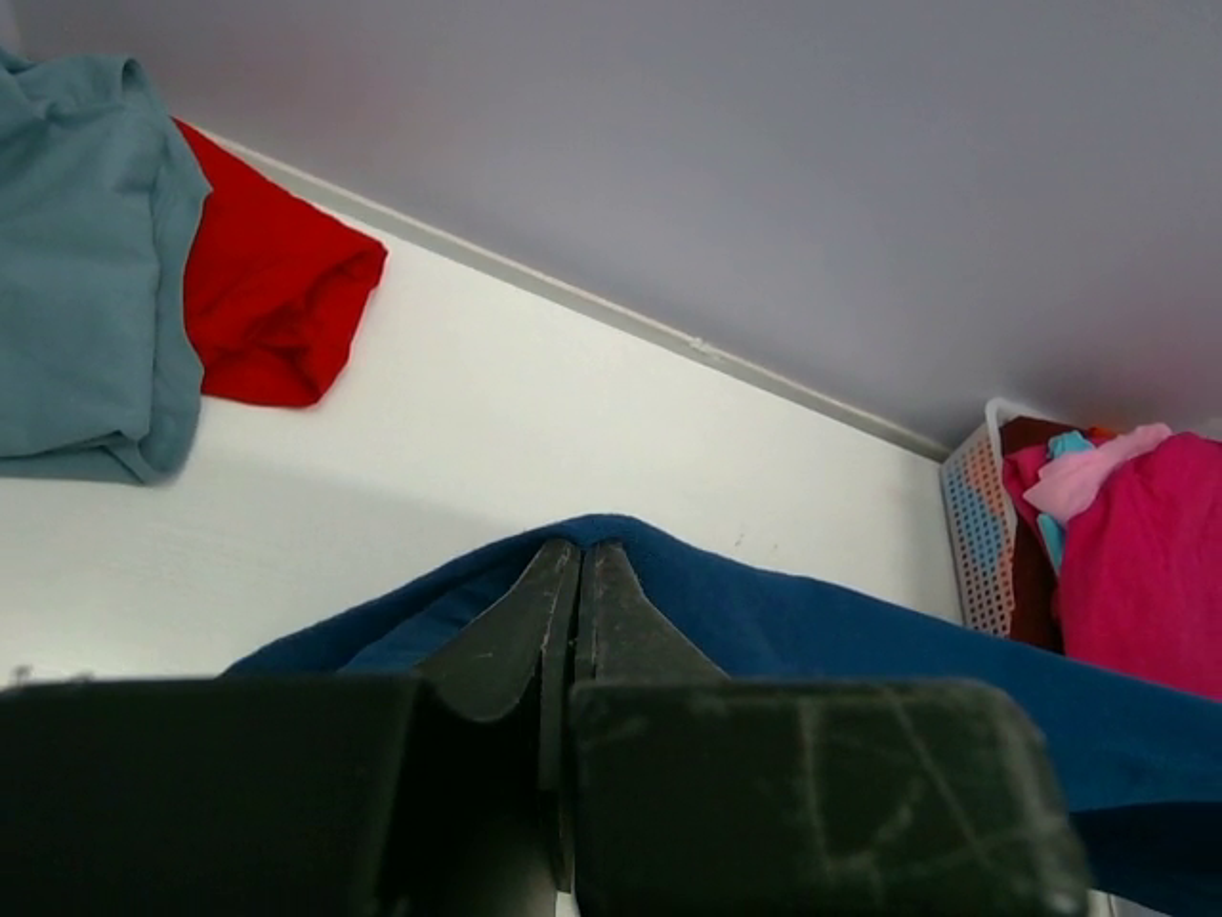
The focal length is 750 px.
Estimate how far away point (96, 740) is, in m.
0.032
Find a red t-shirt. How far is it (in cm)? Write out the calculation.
Location: (266, 287)
Edges: (186, 266), (386, 258)
Apparent size = √((386 - 186)² + (266 - 258)²) = 200 px
True size ≈ 15.0 cm
Depth = focal length × true size / apparent size = 750 × 15.0 / 200 = 56.2 cm
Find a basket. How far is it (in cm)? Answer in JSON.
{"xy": [978, 545], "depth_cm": 79.1}
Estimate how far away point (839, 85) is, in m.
0.537
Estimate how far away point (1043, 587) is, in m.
0.701
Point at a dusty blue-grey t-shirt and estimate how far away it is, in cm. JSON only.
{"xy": [79, 268], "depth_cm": 46.1}
